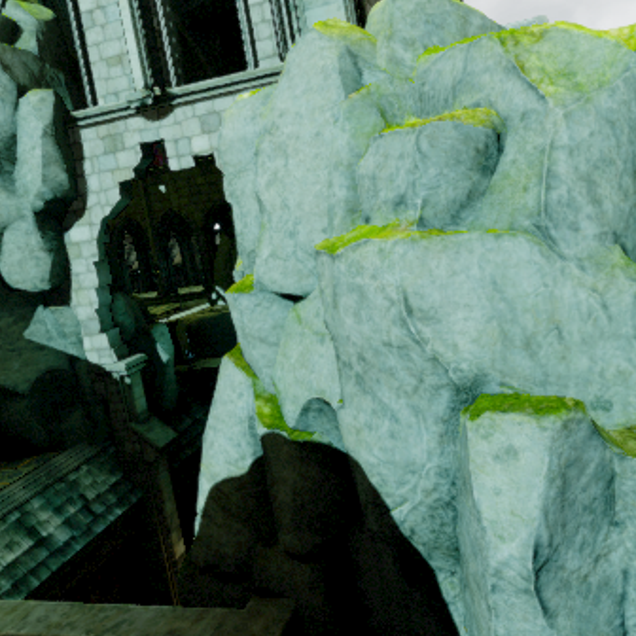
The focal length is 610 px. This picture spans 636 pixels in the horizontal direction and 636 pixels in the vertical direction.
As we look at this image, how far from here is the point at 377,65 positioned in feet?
24.7

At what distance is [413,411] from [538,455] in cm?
147

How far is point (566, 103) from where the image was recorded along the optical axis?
558 cm

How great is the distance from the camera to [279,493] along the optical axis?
343 inches

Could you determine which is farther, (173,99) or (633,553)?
(173,99)

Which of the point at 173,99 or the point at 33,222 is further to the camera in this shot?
the point at 33,222

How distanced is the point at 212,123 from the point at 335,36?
719 cm

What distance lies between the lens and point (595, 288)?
5654 millimetres

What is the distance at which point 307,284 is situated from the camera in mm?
8168

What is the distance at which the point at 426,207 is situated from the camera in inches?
242

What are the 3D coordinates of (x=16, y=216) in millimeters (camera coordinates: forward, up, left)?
(15500, 2596, 7469)

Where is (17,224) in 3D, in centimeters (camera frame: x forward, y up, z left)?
(1558, 242, 745)

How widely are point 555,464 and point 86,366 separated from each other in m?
14.4

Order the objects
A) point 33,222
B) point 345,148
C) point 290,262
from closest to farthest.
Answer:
point 345,148
point 290,262
point 33,222

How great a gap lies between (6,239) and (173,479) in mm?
8285

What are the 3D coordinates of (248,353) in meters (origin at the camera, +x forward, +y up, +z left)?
(9.14, -0.48, 0.98)

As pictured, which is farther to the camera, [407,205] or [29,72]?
[29,72]

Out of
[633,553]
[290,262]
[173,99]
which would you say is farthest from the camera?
[173,99]

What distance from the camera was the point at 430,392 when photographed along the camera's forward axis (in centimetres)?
599

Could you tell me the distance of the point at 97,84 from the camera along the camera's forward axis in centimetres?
1520

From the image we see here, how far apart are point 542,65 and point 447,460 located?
4.16 metres

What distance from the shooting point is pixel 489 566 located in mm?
5350

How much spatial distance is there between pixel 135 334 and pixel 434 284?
14.0 m
